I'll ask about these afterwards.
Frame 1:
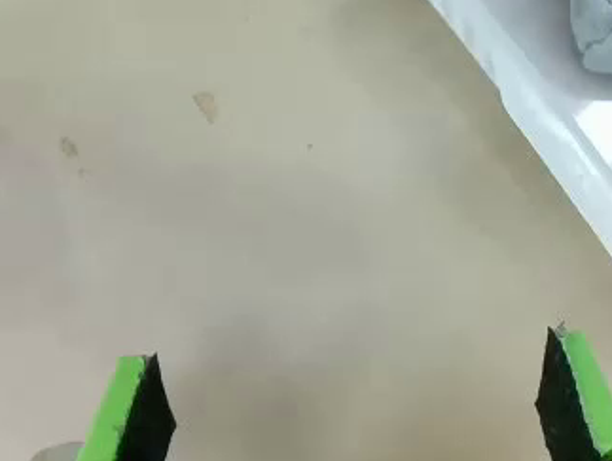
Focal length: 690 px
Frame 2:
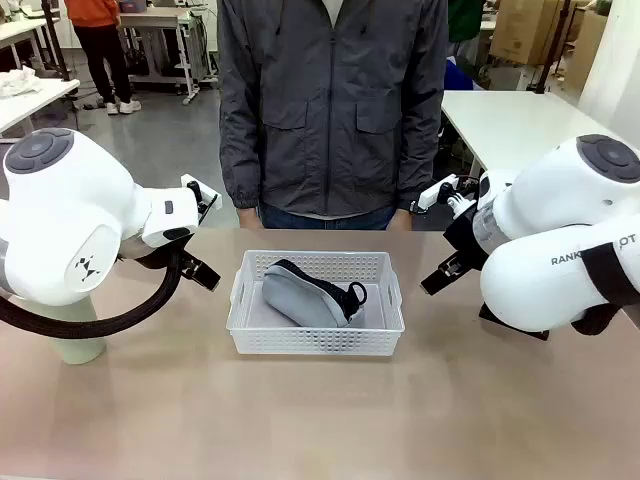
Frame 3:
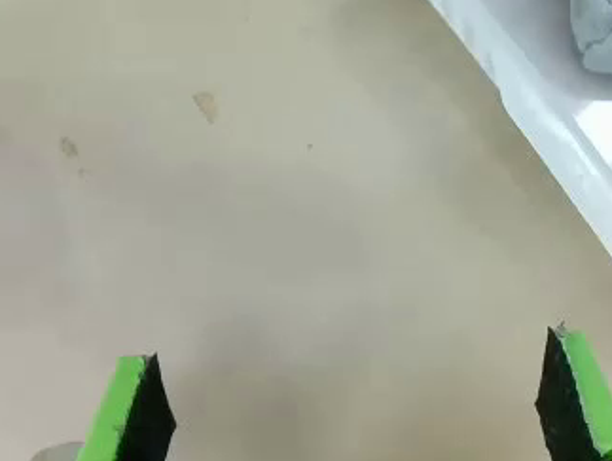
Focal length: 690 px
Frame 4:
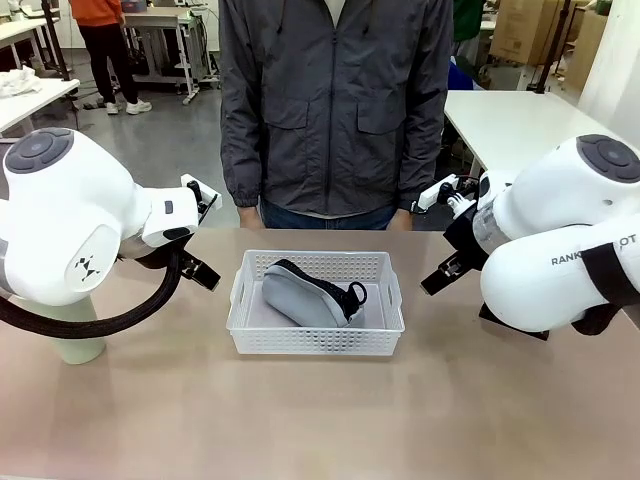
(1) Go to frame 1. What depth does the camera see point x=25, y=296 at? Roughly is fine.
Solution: 268 mm
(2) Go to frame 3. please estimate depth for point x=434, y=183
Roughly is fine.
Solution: 241 mm
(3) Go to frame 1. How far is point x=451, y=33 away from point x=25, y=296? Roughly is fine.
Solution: 199 mm
